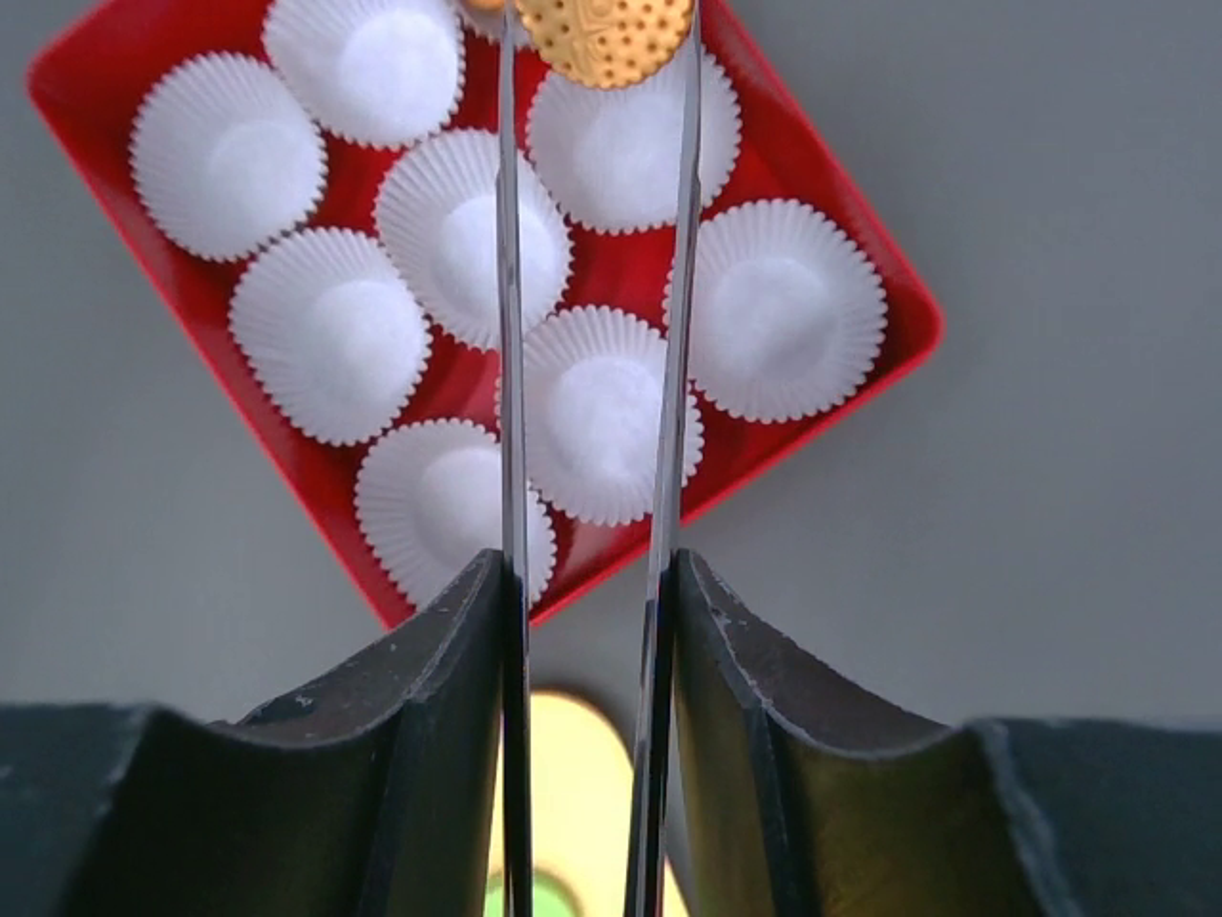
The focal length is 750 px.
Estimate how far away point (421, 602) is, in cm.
27.3
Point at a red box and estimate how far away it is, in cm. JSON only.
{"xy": [90, 81], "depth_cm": 25.7}
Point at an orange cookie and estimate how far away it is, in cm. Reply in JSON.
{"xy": [604, 42], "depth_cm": 13.9}
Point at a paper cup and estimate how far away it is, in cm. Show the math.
Pixel: (226, 151)
Endpoints: (168, 75), (275, 235)
Size in the image = sqrt((275 - 168)^2 + (235 - 75)^2) = 192 px
Actual size ≈ 7.0 cm
Distance = focal length * actual size / size in the image = 750 * 7.0 / 192 = 27.3 cm
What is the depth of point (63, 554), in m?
0.311
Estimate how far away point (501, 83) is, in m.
0.273
